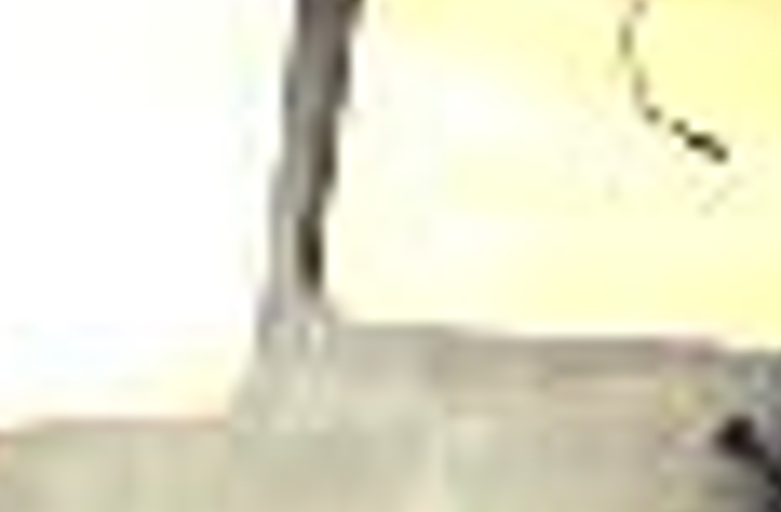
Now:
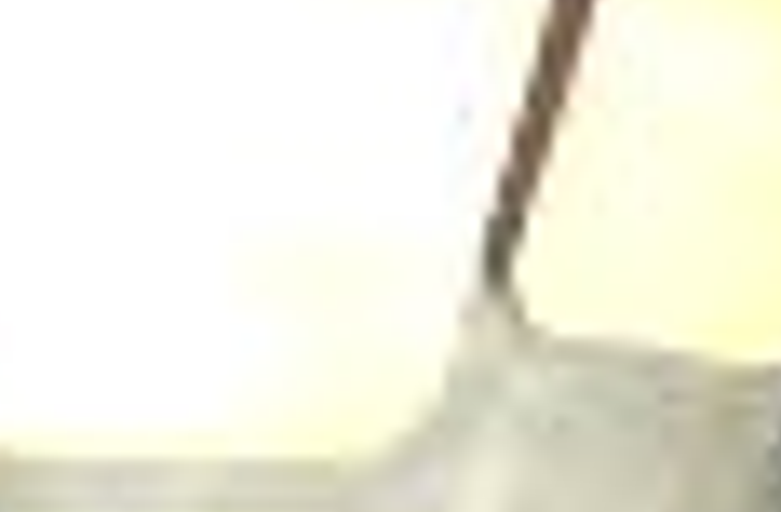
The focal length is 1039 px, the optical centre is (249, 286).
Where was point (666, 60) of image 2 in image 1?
[420, 98]
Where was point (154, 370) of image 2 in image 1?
[33, 358]
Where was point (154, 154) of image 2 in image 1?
[11, 203]
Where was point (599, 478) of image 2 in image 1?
out of view
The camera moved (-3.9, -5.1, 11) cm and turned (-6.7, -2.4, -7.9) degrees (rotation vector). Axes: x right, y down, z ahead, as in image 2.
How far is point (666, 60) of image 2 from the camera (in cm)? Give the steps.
In image 1: (420, 98)
Lens distortion: too large to triangulate
Depth by eye ≈ 38.4 cm
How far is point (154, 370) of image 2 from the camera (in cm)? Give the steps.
In image 1: (33, 358)
Lens distortion: small
Corrected for the turn = (33, 358) rotated by (6.7, 2.4, 7.9) degrees = (78, 209)
Shift in y = 209 − 370 = -161 px
Pixels from centre = 209 − 286 = -77 px
Depth = (focal length × move down − pixels from centre × move ahead) ÷ shift = (1039 × (-5.1) − (-77) × 11) ÷ (-161) = (-5298.9 − (-847)) ÷ (-161) = -4451.9 ÷ (-161) = 27.7 cm
